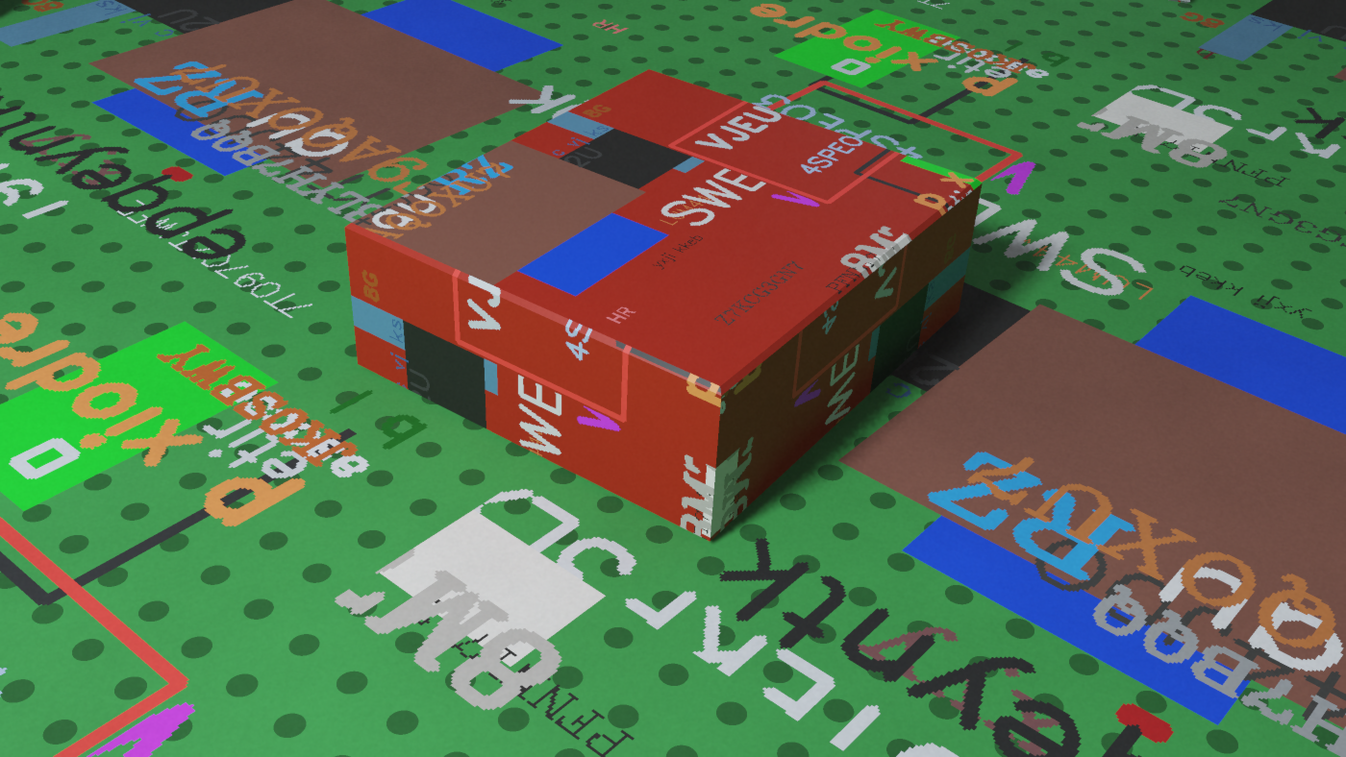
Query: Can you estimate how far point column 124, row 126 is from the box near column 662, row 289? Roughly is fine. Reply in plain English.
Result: Point column 124, row 126 lies at a distance from the box near column 662, row 289 of about 6 inches.
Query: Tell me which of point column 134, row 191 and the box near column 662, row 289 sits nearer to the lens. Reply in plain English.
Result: Comparing how far point column 134, row 191 and the box near column 662, row 289 are from the camera, the nearer is the box near column 662, row 289.
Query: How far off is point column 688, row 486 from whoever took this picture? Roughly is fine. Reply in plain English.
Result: The depth of point column 688, row 486 is 8 inches.
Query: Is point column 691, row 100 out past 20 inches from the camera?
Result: no
